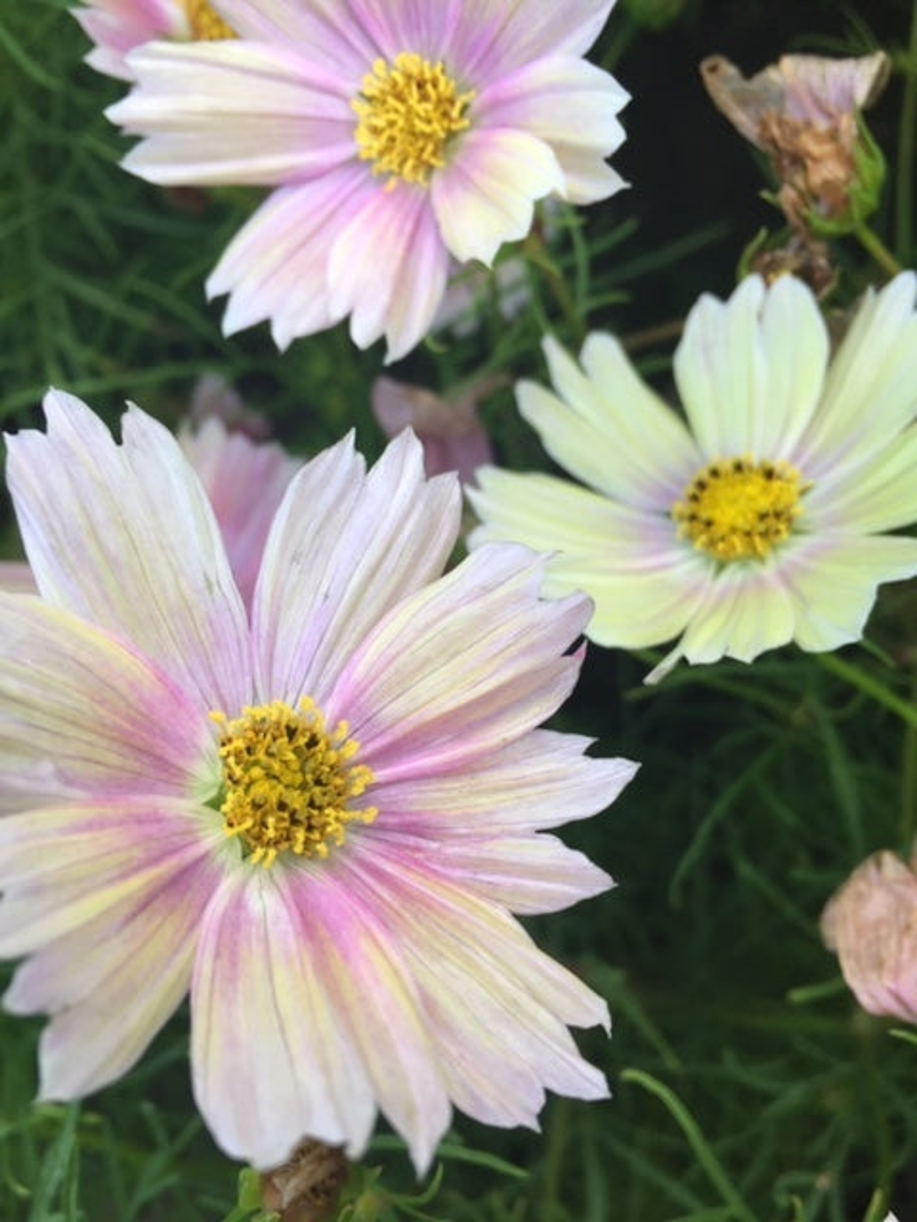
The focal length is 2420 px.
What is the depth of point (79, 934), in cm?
22.2
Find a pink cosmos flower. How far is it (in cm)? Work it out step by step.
Position in the image: (235, 476)
Endpoints: (211, 375), (251, 604)
Apparent size = √((251 − 211)² + (604 − 375)²) = 232 px
True size ≈ 2.9 cm
Distance = focal length × true size / apparent size = 2420 × 2.9 / 232 = 30.2 cm
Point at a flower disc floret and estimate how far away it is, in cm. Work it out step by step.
Position in the image: (289, 779)
Endpoints: (251, 707), (325, 856)
Apparent size = √((325 − 251)² + (856 − 707)²) = 166 px
True size ≈ 1.7 cm
Distance = focal length × true size / apparent size = 2420 × 1.7 / 166 = 24.8 cm
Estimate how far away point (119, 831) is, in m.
0.23
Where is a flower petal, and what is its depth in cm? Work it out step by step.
Position in the image: (306, 1022)
Endpoints: (241, 881), (360, 1152)
Apparent size = √((360 − 241)² + (1152 − 881)²) = 296 px
True size ≈ 2.8 cm
Distance = focal length × true size / apparent size = 2420 × 2.8 / 296 = 22.9 cm
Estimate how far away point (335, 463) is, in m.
0.24
